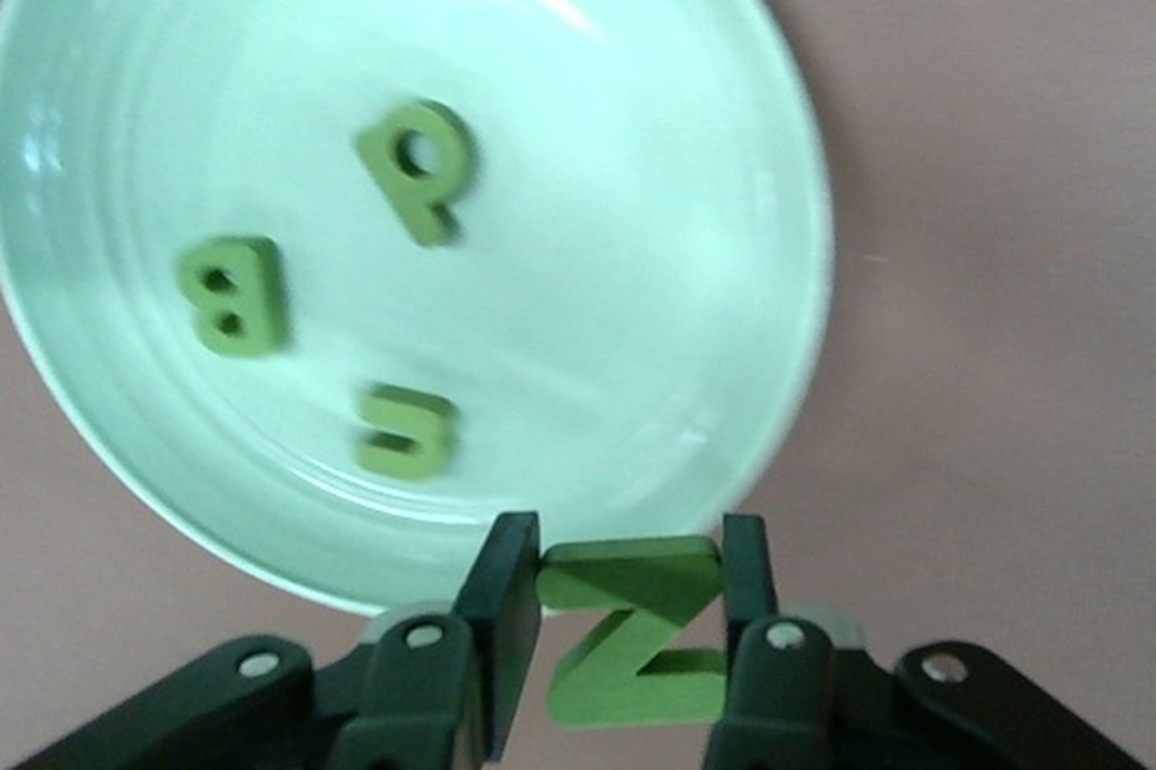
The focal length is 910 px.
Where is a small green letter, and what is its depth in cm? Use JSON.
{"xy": [225, 275], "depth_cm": 23.8}
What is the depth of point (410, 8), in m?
0.21
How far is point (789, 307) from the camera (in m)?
0.20
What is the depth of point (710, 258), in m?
0.22
